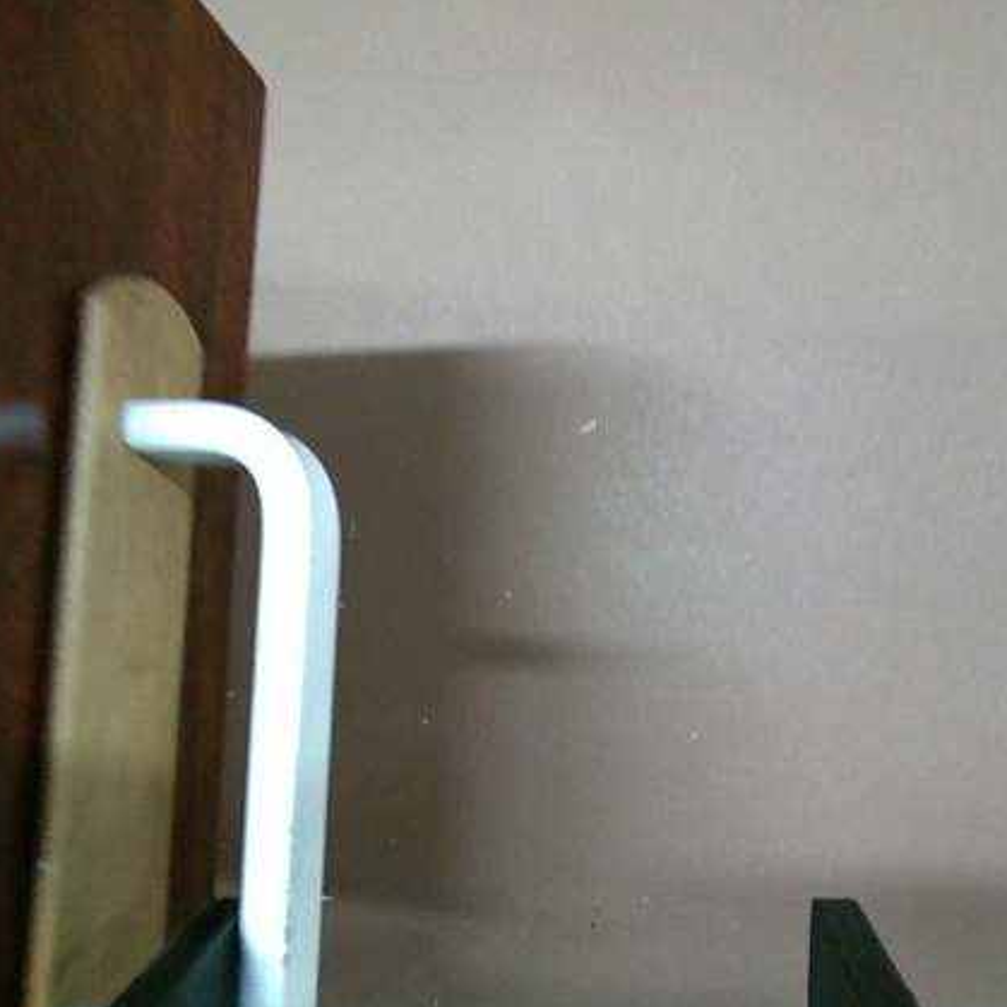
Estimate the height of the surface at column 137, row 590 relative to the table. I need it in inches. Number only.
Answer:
5.4
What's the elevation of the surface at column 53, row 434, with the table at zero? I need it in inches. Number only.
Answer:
6.0
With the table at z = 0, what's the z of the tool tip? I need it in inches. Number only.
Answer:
4.4
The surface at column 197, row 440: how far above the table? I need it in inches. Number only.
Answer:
5.6
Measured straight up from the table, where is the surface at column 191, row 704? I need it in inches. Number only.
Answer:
4.8
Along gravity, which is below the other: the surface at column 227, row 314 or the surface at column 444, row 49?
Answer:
surface at column 444, row 49
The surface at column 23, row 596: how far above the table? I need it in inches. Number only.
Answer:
6.2
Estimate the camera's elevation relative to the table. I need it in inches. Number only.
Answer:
10.8
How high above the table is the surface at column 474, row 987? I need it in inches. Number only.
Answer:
0.0
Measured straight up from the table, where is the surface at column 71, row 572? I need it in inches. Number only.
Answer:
5.9
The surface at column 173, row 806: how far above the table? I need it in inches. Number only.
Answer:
4.9
